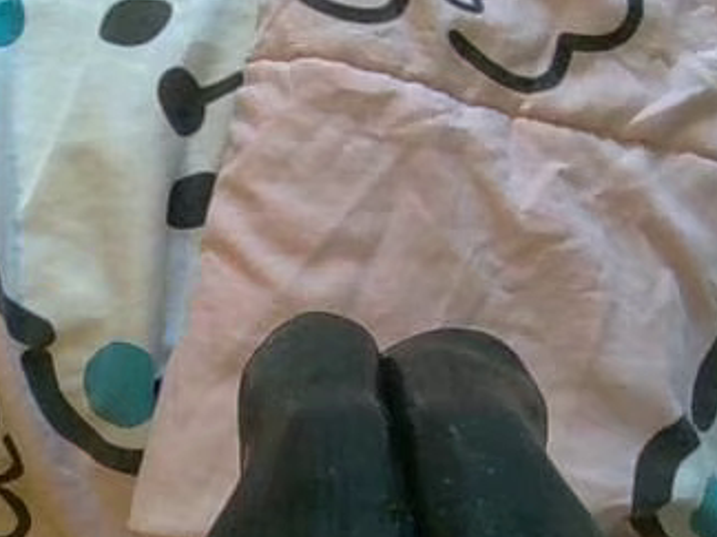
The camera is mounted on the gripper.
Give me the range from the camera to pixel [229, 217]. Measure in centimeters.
25.2 centimeters
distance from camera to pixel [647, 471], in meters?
0.250 meters
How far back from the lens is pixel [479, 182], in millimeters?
259 millimeters
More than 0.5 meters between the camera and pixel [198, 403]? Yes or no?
no
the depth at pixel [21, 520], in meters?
0.291 meters
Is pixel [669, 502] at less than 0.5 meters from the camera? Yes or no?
yes
